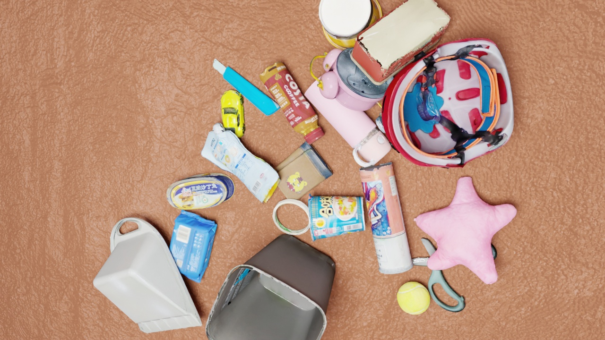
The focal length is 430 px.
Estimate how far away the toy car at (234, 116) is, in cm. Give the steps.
Edges: (235, 90), (237, 137)
True size across the line of sight ≈ 10.2 cm
Apparent size = √((237 - 235)² + (137 - 90)²) = 47 px
Distance = focal length × true size / apparent size = 430 × 10.2 / 47 = 93.3 cm
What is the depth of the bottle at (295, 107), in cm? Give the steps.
Edges: (268, 66), (317, 139)
True size across the line of sight ≈ 18.0 cm
Apparent size = √((317 - 268)² + (139 - 66)²) = 88 px
Distance = focal length × true size / apparent size = 430 × 18.0 / 88 = 88.0 cm
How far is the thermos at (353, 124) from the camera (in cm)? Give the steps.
Edges: (315, 81), (379, 160)
True size across the line of sight ≈ 20.2 cm
Apparent size = √((379 - 315)² + (160 - 81)²) = 102 px
Distance = focal length × true size / apparent size = 430 × 20.2 / 102 = 85.2 cm
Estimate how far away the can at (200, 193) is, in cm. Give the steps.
Edges: (166, 196), (234, 187)
True size across the line of sight ≈ 15.3 cm
Apparent size = √((234 - 166)² + (196 - 187)²) = 69 px
Distance = focal length × true size / apparent size = 430 × 15.3 / 69 = 95.3 cm
